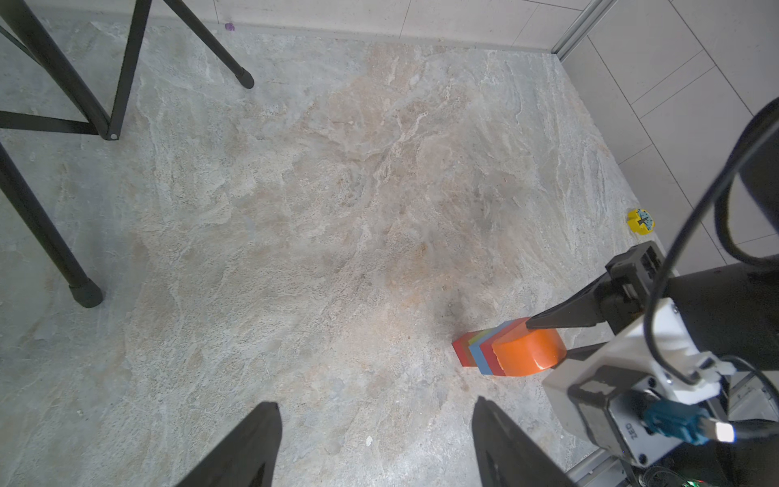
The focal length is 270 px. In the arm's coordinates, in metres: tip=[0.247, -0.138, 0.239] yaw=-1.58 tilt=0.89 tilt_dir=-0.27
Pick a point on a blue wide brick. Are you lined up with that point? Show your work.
Blue wide brick: at (478, 354)
Spot straight below the gripper: (317, 385)
Error right in the image ~ 0.174 m
Error up in the image ~ 0.028 m
Image right, in the arm's axes = (cos(yaw), sin(yaw)) = (cos(-1.58), sin(-1.58)) = (-0.009, -1.000)
Image up, in the arm's axes = (-sin(yaw), cos(yaw)) = (1.000, -0.009)
Move = error right * image right + error up * image up = 0.174 * (-0.009, -1.000) + 0.028 * (1.000, -0.009) = (0.026, -0.174) m
New position = tip + move = (0.247, -0.138) + (0.026, -0.174) = (0.273, -0.312) m
Length of the move = sqrt(0.026**2 + (-0.174)**2) = 0.176 m
Lined up (within 0.02 m)? 0.176 >= 0.02, so no
